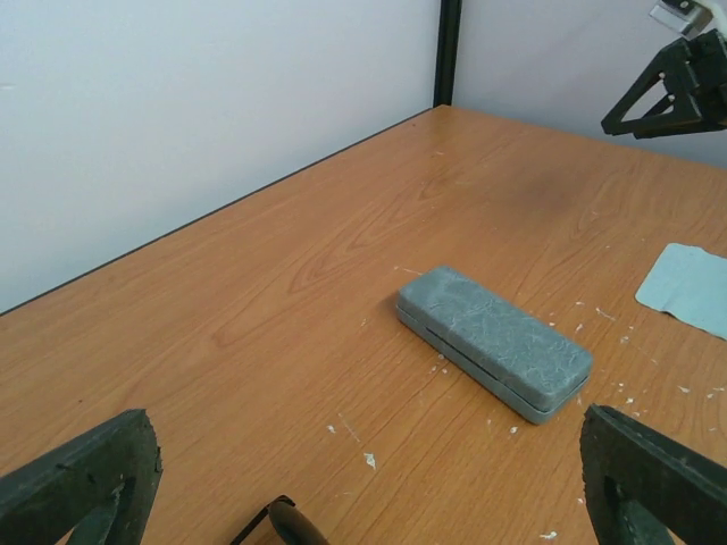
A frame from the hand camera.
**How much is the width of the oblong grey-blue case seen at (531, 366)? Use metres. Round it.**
The oblong grey-blue case seen at (531, 366) is roughly 0.07 m across.

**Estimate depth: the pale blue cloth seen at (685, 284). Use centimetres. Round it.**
The pale blue cloth seen at (685, 284) is at a depth of 45 cm.

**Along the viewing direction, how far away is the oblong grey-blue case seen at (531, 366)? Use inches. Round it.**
The oblong grey-blue case seen at (531, 366) sits 13 in from the camera.

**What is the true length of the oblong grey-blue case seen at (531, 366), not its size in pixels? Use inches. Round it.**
At full length, the oblong grey-blue case seen at (531, 366) measures close to 6 in.

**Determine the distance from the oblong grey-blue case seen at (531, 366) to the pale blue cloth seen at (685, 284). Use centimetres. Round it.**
The pale blue cloth seen at (685, 284) lies at a distance from the oblong grey-blue case seen at (531, 366) of about 24 cm.

